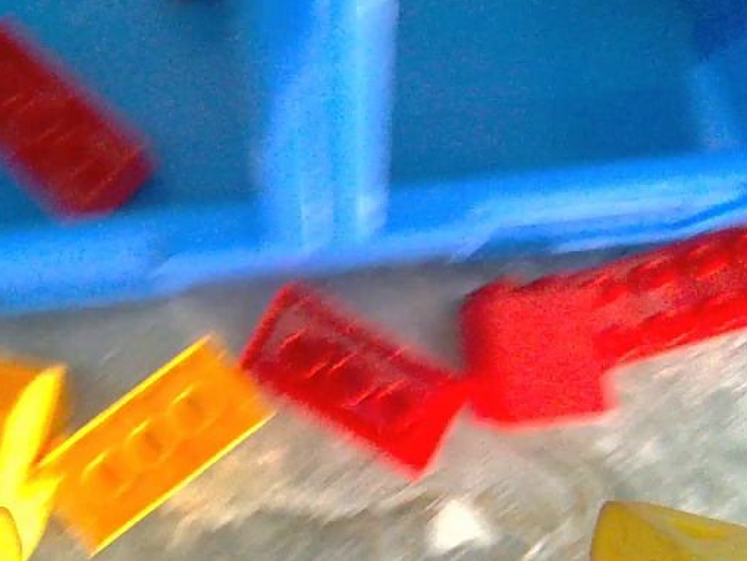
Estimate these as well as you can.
- When the wrist drifts right in the image from above the red lego brick near (46, 129), is it going away from or toward the orange lego near (176, 423)?
[A] toward [B] away from
- A
- For an arm entering from the left edge of the camera's view, which of the orange lego near (176, 423) or the red lego brick near (46, 129) is first in line?
[A] the orange lego [B] the red lego brick
- B
